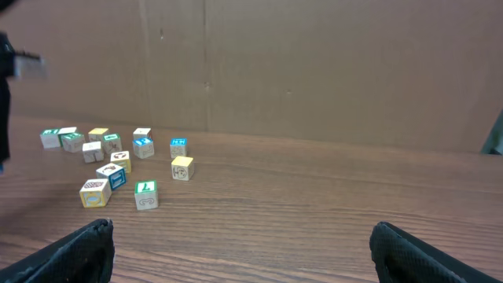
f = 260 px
Question: Viewed in portrait after a clockwise quarter-turn, does the blue-lettered block @ 111,172 lie toward the top or bottom?
Answer: Top.

Question: If someone blew on the blue-lettered block @ 111,172 from the side facing away from the middle of the photo, which way would it drift in the image, left or right?
Answer: Right.

